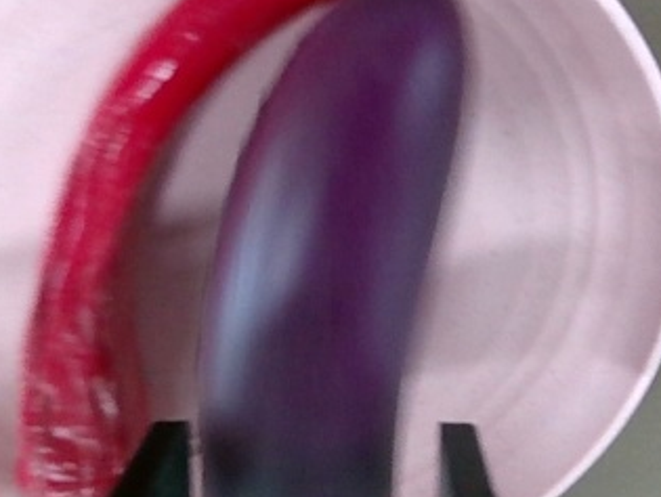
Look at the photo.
[INFO] the spot at pixel column 252, row 156 z distance from camera: 5.8 in
[INFO] the spot at pixel column 105, row 240 depth: 7.0 in
[INFO] nearer to lens (the spot at pixel column 343, row 156 / the spot at pixel column 158, row 189): the spot at pixel column 343, row 156
